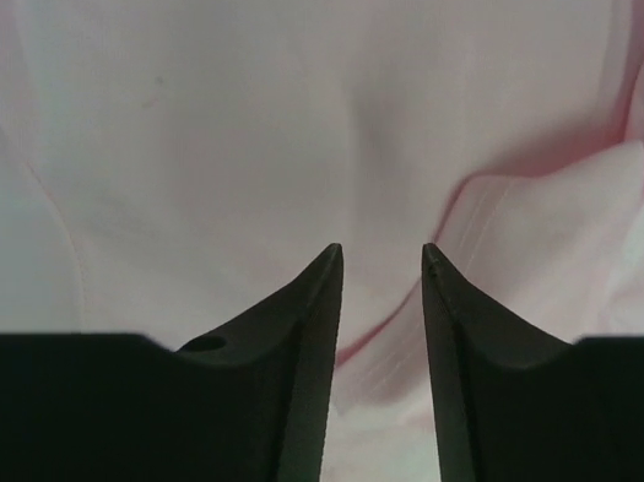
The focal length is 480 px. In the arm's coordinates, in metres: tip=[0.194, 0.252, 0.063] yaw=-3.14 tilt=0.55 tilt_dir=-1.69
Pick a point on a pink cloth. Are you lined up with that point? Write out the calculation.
Pink cloth: at (525, 80)
Going straight down, the gripper lands at: (373, 201)
Offset right in the image ≈ 0.057 m
Offset up in the image ≈ 0.048 m
Image right, in the arm's axes = (cos(yaw), sin(yaw)) = (cos(-3.14), sin(-3.14)) = (-1.000, -0.002)
Image up, in the arm's axes = (-sin(yaw), cos(yaw)) = (0.002, -1.000)
Move = offset right × image right + offset up × image up = 0.057 × (-1.000, -0.002) + 0.048 × (0.002, -1.000) = (-0.057, -0.048) m
Target = tip + move = (0.194, 0.252) + (-0.057, -0.048) = (0.137, 0.204) m
Distance to move = √((-0.057)² + (-0.048)²) = 0.075 m
Lined up (within 0.02 m)? 0.075 ≥ 0.02, so no
